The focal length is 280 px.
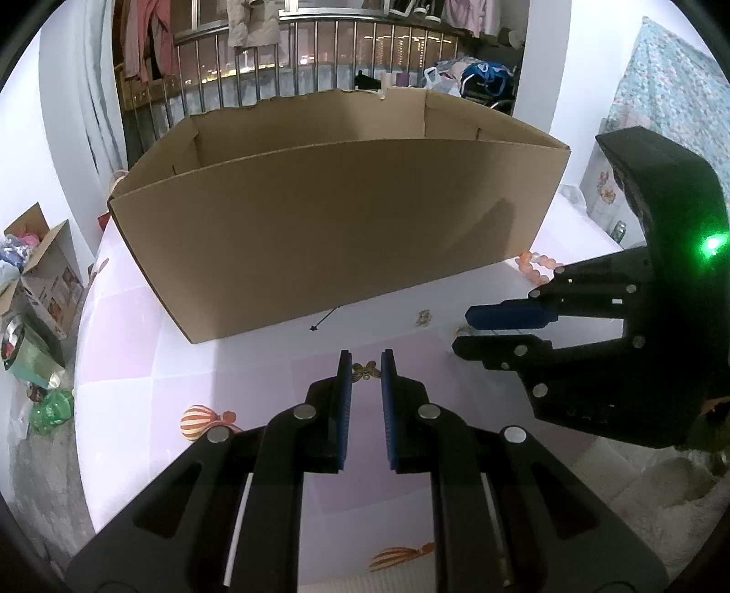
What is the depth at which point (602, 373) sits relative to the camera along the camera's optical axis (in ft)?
0.27

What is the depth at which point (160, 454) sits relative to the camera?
0.362 ft

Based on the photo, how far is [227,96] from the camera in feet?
5.14

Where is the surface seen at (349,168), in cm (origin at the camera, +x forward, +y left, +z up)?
(11.7, 0.8, 5.5)

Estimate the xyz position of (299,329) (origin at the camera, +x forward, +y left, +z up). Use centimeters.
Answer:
(17.9, 4.4, -2.5)

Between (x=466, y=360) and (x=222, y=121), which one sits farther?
(x=222, y=121)

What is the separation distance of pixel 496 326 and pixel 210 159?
32.8 centimetres

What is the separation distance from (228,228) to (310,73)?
2.29 metres

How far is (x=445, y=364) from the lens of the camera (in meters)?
0.17

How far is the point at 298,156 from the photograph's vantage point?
104 mm

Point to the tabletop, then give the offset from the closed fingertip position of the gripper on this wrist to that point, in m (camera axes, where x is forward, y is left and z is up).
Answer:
(256, 365), offset (0.028, 0.068, -0.010)

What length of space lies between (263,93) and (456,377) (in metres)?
2.33

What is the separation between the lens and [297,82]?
5.522 feet

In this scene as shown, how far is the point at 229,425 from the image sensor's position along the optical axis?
0.429 ft

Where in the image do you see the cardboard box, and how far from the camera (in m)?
(337, 227), 0.141 m

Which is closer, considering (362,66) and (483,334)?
(483,334)

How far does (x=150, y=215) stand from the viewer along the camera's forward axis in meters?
0.09

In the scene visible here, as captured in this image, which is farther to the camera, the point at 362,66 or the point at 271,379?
the point at 362,66

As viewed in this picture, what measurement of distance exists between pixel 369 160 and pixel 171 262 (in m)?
0.11
